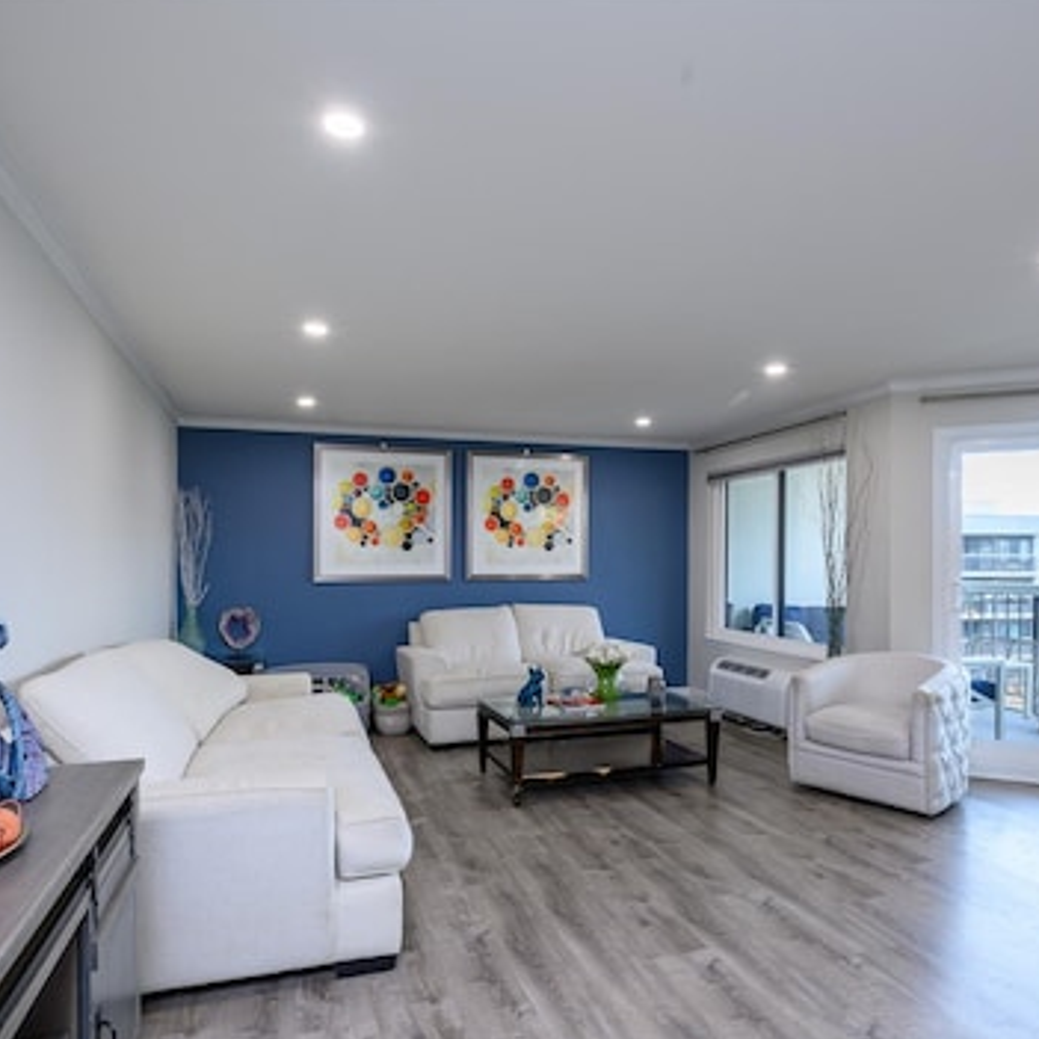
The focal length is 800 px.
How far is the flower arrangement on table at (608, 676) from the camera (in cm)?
466.8
